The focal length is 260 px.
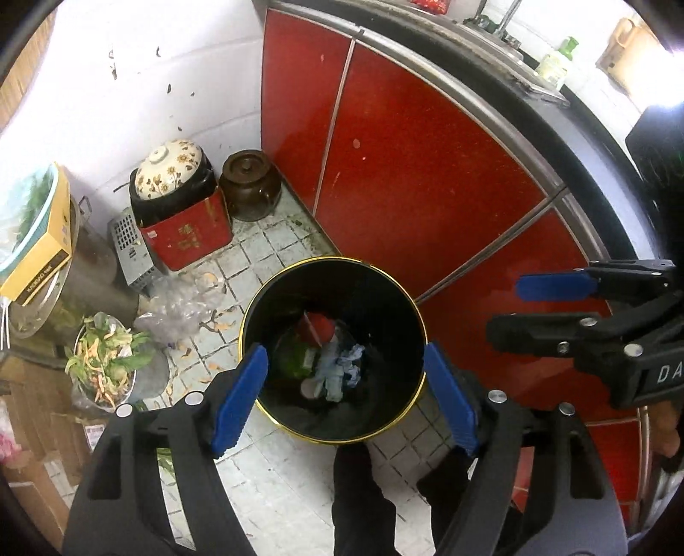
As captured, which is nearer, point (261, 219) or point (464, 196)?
point (464, 196)

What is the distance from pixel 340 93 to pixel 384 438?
0.909 m

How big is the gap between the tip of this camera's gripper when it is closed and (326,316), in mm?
405

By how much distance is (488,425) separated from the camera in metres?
0.060

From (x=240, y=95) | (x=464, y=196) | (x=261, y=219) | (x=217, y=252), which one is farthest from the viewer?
(x=261, y=219)

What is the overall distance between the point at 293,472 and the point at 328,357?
1.471ft

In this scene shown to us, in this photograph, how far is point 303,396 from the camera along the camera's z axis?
47.5 cm

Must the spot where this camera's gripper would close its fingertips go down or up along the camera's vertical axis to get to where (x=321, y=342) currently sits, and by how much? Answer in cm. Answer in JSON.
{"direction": "down", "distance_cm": 8.7}

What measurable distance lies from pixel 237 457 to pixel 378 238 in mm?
736

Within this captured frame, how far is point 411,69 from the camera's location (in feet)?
0.866

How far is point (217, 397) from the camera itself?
7.3cm

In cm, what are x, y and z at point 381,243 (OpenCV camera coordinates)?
(8.5, -7.6, 57.4)

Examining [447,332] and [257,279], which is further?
[257,279]

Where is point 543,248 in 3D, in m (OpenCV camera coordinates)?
(0.248, -0.037, 0.253)

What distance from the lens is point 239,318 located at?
766mm

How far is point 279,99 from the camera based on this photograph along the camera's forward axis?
0.588 metres

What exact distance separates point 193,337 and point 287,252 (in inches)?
16.71

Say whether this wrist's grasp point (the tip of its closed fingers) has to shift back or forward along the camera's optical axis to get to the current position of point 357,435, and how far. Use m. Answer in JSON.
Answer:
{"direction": "forward", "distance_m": 0.146}

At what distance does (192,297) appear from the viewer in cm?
74.2

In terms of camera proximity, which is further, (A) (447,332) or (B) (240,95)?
(B) (240,95)

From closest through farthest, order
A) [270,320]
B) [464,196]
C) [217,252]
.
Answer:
[464,196] → [270,320] → [217,252]

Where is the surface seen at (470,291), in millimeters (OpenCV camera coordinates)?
(218, 21, 409)

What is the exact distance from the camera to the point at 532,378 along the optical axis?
353 mm

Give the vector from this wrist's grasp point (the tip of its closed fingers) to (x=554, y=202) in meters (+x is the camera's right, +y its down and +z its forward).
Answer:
(0.235, -0.119, 0.082)

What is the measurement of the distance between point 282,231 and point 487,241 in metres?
0.720

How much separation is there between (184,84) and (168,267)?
57.8cm

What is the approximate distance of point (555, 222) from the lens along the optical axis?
0.223 metres
